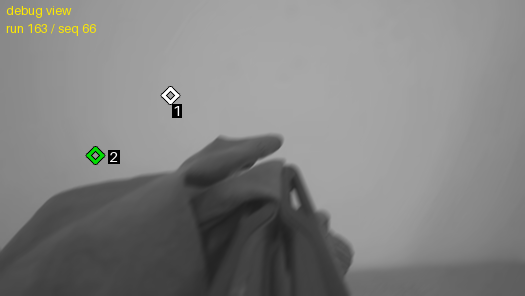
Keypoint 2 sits 45.1 centimeters from the camera.
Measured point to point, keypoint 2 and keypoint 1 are 15.4 centimeters apart.
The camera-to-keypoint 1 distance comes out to 43.6 centimeters.
